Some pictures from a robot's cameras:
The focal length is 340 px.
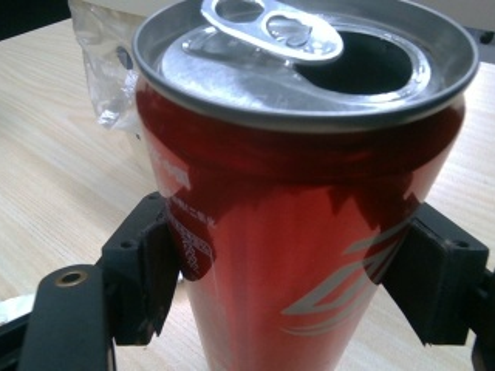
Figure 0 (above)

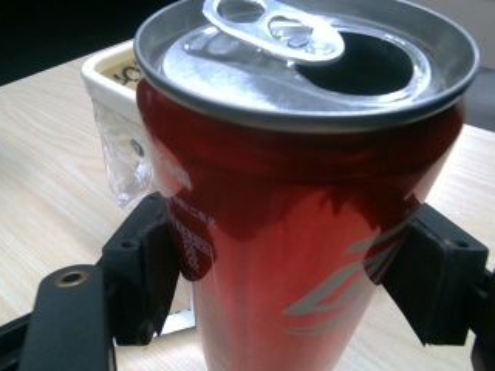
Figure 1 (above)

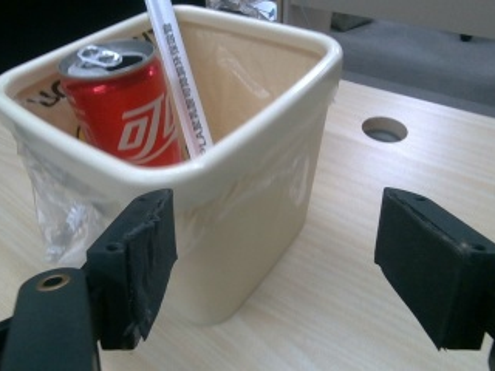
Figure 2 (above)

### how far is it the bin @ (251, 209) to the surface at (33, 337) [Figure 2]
about 13.9 centimetres

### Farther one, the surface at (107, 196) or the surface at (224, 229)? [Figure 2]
the surface at (224, 229)

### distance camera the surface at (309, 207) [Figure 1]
about 5.3 centimetres

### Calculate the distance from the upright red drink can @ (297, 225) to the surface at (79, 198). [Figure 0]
about 24.7 centimetres

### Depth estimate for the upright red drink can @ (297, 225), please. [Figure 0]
about 5.5 centimetres

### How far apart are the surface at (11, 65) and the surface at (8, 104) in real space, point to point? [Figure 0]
about 10.7 centimetres

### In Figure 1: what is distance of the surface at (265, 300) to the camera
about 7.0 centimetres

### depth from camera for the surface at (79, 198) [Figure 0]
about 26.0 centimetres

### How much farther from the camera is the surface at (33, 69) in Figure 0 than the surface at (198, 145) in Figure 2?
18.1 centimetres

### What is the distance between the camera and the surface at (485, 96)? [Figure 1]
about 182.9 centimetres

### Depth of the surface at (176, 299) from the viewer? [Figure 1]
about 26.4 centimetres

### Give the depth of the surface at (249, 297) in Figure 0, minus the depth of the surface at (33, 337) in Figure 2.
2.0 centimetres

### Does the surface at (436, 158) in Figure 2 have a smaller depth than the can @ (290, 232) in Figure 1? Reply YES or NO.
NO

